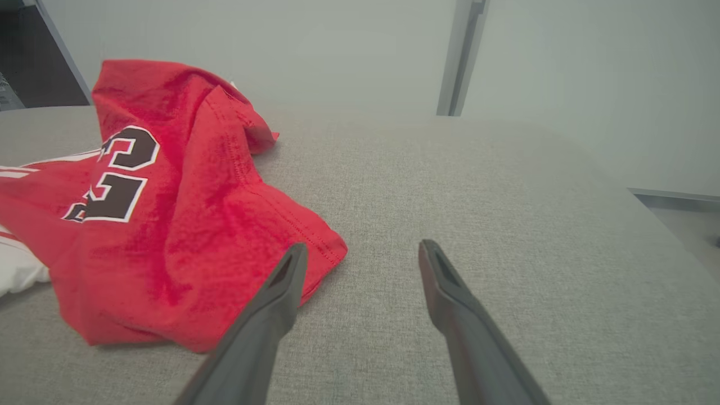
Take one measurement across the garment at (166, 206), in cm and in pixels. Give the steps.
True size ≈ 21.2 cm
Edge pixels: (52, 283), (275, 134)
Apparent size = √((275 − 52)² + (283 − 134)²) = 268 px
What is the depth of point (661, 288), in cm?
20.0
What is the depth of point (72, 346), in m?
0.159
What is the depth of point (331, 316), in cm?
17.5
